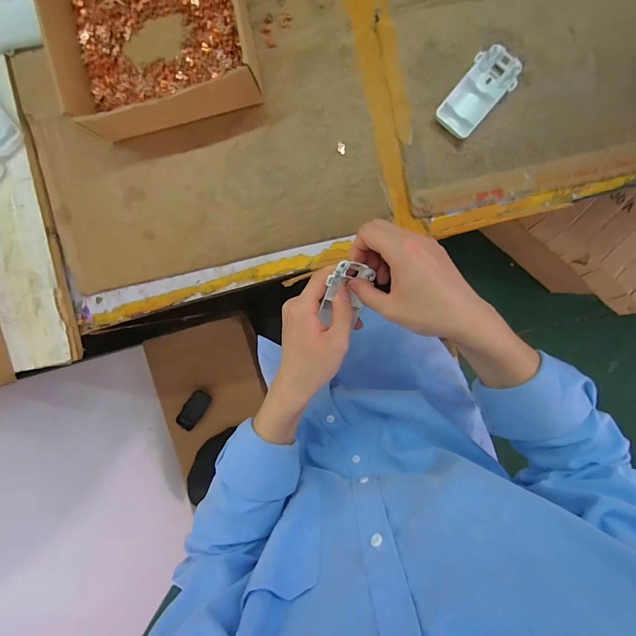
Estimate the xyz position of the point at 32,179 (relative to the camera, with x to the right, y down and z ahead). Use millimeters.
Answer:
(-373, -181, 437)

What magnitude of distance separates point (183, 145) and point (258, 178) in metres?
0.11

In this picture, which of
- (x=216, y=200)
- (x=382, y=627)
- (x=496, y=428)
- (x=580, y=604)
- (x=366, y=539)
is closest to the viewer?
(x=580, y=604)

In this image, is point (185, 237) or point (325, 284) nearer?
point (325, 284)

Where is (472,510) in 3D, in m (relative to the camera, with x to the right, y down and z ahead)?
(0.128, 0.160, 0.278)

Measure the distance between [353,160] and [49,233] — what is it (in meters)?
0.41

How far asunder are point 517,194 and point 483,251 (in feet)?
2.87

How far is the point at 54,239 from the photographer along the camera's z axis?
44.5 centimetres

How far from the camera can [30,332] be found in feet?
1.48

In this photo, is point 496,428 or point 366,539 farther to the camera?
point 496,428

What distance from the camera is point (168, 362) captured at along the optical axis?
112.7cm

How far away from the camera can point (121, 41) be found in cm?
40.2

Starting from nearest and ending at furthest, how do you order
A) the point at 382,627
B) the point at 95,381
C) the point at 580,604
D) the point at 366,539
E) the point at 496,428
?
the point at 580,604 < the point at 382,627 < the point at 366,539 < the point at 496,428 < the point at 95,381

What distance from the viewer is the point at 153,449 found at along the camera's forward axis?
79.8cm

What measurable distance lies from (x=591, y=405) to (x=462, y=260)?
99.2 centimetres

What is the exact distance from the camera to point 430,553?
0.837ft

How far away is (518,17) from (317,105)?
0.23 meters

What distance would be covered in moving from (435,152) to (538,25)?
165 millimetres

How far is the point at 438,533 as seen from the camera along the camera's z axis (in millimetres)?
269

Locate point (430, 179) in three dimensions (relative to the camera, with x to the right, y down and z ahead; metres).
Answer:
(0.130, -0.160, 0.387)

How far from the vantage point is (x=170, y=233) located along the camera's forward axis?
426 mm

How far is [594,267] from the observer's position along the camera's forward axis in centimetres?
77.0

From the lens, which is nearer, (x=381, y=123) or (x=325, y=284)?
(x=325, y=284)
